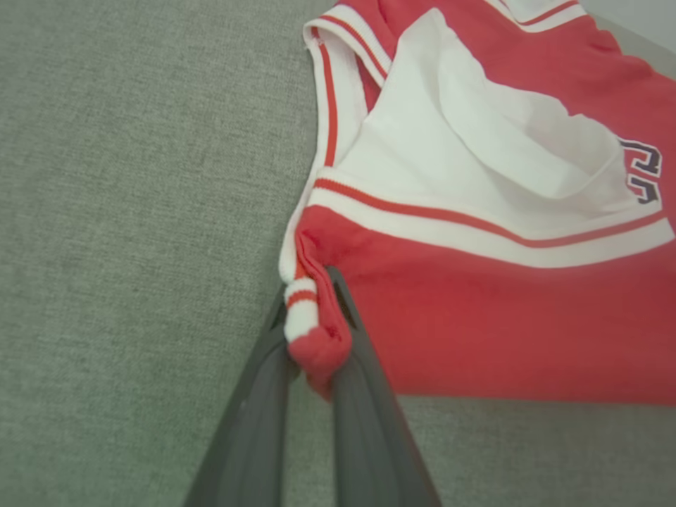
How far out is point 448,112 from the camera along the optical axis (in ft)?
0.508

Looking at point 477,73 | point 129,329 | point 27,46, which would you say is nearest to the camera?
point 129,329

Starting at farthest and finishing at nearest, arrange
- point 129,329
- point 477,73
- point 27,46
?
1. point 477,73
2. point 27,46
3. point 129,329

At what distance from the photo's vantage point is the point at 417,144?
14.5 cm

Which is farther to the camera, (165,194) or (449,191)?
(449,191)

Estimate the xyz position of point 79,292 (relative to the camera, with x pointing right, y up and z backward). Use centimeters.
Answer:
(-8.5, -1.3, -10.4)

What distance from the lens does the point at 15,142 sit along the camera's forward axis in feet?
0.369

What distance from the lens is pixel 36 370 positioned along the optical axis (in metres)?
0.095

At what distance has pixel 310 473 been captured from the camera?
112 mm

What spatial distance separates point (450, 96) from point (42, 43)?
0.176 meters

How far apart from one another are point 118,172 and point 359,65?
0.117m

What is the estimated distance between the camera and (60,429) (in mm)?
92

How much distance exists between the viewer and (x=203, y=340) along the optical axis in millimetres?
111

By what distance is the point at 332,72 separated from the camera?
0.526 ft

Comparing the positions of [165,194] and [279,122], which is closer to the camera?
[165,194]

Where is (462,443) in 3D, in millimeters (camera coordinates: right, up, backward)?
(46, -70, -125)

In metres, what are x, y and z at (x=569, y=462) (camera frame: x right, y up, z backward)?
(0.091, -0.082, -0.133)

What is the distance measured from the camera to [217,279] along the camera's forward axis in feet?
0.385

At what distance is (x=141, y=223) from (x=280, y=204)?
2.01 inches

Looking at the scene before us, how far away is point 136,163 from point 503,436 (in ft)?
0.569

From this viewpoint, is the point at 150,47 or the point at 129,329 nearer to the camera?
the point at 129,329

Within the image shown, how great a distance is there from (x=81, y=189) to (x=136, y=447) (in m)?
0.091

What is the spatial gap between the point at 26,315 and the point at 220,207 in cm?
7.3
